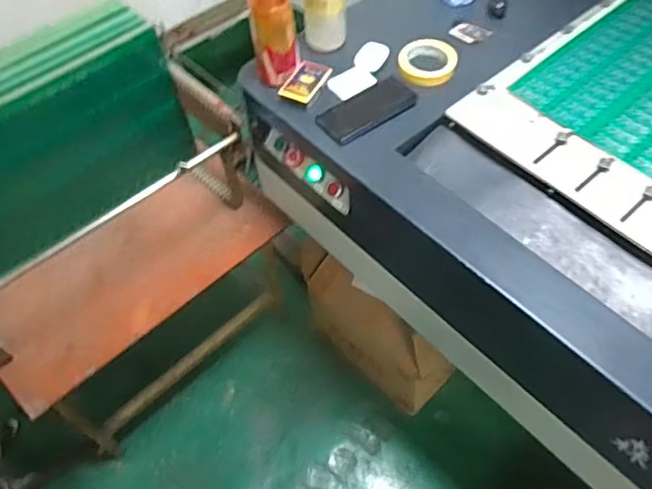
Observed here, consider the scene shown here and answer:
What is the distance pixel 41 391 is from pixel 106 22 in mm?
711

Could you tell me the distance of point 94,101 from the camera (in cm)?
116.1

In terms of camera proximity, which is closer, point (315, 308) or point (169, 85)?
point (169, 85)

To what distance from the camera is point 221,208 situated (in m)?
1.275

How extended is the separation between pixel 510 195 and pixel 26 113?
895 millimetres

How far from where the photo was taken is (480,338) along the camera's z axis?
1037 mm

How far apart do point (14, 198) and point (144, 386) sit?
57.5cm

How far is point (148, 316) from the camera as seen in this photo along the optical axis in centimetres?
114.7

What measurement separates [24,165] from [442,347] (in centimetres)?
89.7

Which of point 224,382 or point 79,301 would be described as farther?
point 224,382

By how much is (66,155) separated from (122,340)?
40.0 cm

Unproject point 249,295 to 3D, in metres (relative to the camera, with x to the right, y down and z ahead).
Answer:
(-0.219, 0.155, 1.616)

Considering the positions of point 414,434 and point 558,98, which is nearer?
point 558,98

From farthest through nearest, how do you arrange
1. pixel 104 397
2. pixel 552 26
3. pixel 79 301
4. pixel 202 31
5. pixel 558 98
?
pixel 202 31 → pixel 104 397 → pixel 79 301 → pixel 552 26 → pixel 558 98

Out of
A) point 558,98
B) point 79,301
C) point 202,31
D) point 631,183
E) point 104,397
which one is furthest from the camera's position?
point 202,31

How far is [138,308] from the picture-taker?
116.4cm

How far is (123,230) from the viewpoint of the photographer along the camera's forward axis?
1.283 m

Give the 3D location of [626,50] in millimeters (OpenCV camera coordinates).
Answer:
(548, -348, 1019)

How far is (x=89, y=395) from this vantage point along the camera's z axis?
1380 mm

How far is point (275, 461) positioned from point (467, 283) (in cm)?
80.0

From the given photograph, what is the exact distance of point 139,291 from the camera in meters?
1.188

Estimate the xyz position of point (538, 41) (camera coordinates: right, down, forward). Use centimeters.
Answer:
(39.1, -36.5, 103.7)

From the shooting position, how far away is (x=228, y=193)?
4.176ft
